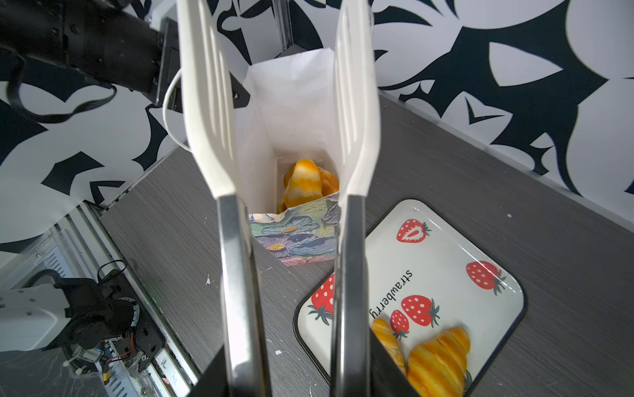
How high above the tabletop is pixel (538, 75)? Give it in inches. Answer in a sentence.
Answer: Pixel (538, 75) is 6.3 inches above the tabletop.
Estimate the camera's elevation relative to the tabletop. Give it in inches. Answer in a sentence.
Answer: The camera is 18.2 inches above the tabletop.
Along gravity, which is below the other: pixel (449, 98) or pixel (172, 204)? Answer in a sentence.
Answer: The one that's lower is pixel (172, 204).
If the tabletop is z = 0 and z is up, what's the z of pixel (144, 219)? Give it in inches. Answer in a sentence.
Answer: Measured up from the tabletop, pixel (144, 219) is at 0.0 inches.
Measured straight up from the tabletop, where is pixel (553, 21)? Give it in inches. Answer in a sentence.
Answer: Pixel (553, 21) is 8.8 inches above the tabletop.
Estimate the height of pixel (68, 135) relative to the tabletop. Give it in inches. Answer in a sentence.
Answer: Measured up from the tabletop, pixel (68, 135) is at 5.2 inches.
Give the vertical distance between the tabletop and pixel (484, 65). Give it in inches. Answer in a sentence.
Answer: Measured up from the tabletop, pixel (484, 65) is at 5.7 inches.
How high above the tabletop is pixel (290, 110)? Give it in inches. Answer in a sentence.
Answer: Measured up from the tabletop, pixel (290, 110) is at 7.4 inches.
